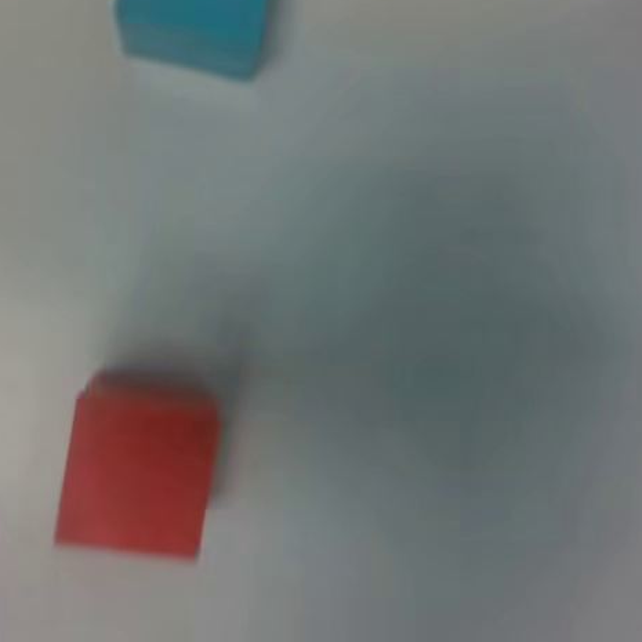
Current distance from fingertips to the red cube located at <138, 471> in cm? Roughly is fine.
12 cm
